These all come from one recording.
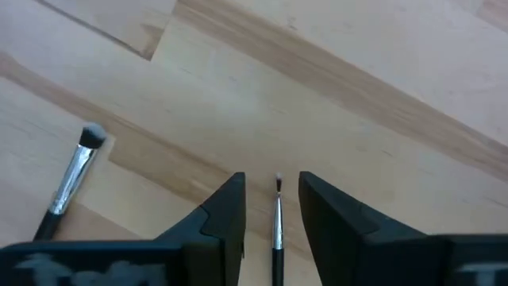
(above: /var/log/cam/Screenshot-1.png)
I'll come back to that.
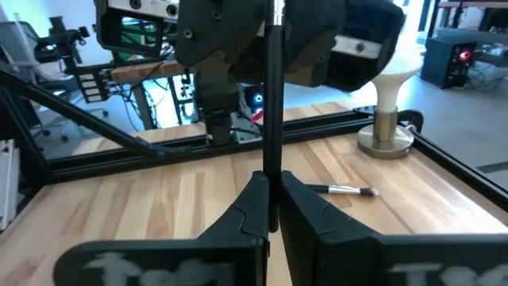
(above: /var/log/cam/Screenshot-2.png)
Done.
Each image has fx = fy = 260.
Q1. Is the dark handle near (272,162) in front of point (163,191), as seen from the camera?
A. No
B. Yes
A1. B

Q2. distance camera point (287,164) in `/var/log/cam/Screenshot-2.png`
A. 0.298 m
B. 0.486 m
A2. B

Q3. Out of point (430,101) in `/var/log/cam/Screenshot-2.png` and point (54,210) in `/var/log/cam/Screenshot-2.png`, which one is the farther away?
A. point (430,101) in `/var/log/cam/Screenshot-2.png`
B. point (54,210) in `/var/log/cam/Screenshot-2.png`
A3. A

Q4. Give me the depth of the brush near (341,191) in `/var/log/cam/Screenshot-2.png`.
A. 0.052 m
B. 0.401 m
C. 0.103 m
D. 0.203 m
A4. B

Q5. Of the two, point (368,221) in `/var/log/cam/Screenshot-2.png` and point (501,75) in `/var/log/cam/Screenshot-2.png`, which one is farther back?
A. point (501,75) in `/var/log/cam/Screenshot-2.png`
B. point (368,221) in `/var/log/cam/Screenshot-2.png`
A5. A

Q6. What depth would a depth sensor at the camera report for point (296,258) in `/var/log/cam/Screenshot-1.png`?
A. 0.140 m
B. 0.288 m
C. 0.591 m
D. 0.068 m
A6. A

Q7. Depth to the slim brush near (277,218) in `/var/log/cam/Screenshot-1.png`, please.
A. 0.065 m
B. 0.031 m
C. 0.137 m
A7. C

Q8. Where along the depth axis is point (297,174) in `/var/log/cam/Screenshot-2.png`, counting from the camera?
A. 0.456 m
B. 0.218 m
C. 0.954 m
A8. A

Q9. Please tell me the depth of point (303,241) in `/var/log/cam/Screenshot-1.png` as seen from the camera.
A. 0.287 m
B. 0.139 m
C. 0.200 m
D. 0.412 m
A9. B

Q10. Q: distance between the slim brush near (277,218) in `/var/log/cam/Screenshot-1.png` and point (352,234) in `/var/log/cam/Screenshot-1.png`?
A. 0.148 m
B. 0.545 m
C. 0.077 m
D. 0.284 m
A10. C

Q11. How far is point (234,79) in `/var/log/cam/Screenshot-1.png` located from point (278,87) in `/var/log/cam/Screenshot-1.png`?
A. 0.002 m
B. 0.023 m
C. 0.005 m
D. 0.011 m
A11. B

